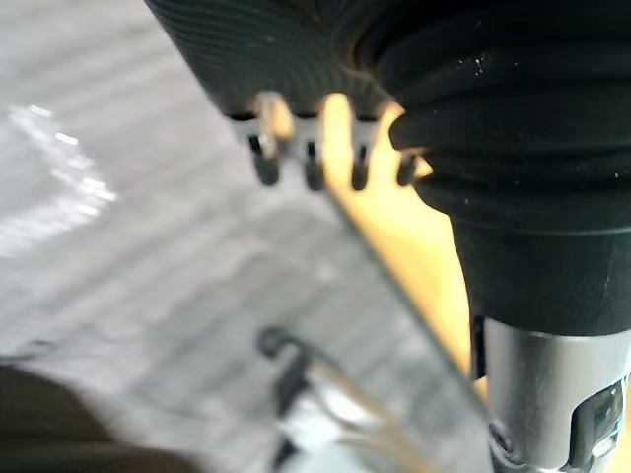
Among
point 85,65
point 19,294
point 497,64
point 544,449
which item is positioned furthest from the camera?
point 85,65

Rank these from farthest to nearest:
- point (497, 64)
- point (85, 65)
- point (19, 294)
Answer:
point (85, 65)
point (19, 294)
point (497, 64)

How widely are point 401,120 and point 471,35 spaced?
23 millimetres

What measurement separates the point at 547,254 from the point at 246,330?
50.1 centimetres

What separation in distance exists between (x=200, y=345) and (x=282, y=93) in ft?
1.55

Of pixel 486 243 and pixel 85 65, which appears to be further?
pixel 85 65

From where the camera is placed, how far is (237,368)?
48.7cm

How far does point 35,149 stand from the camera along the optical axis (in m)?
0.48

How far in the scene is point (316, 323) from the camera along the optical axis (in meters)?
0.54

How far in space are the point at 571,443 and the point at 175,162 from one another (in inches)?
23.86

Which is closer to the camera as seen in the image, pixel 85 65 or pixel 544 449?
pixel 544 449

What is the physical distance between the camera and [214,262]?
0.51 meters

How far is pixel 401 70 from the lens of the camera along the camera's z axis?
0.202 ft

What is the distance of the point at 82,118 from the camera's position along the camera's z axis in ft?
1.69

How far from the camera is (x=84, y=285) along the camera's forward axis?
0.46 meters

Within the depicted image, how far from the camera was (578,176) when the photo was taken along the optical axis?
0.05 metres

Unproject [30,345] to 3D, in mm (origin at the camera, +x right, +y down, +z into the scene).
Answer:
(-425, 143, 421)

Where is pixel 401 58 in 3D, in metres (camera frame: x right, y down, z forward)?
(0.015, -0.038, 0.060)

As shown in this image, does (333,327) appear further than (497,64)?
Yes

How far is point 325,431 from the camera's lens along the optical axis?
497 millimetres

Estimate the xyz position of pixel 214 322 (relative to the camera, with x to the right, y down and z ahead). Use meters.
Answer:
(-0.185, 0.128, 0.493)

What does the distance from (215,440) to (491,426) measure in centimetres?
49.9

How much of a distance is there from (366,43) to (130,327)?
1.743 ft
